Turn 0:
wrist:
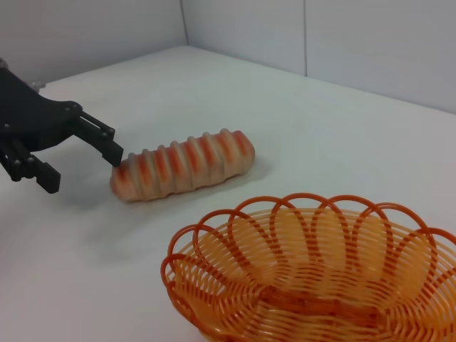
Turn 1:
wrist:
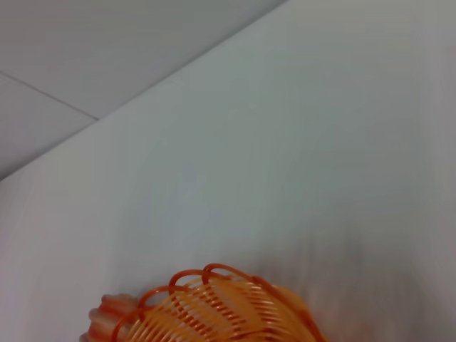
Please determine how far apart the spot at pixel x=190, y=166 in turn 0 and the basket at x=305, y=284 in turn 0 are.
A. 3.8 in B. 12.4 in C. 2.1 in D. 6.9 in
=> D
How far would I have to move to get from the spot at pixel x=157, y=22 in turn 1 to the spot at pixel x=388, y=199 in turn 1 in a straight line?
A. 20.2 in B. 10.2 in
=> B
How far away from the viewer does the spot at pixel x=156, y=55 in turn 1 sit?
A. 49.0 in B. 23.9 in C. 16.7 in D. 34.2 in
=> C
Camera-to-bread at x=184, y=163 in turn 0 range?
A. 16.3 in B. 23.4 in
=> A
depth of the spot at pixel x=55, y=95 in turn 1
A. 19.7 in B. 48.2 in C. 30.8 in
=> A
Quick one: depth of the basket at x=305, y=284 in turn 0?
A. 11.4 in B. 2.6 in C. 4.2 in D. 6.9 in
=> A
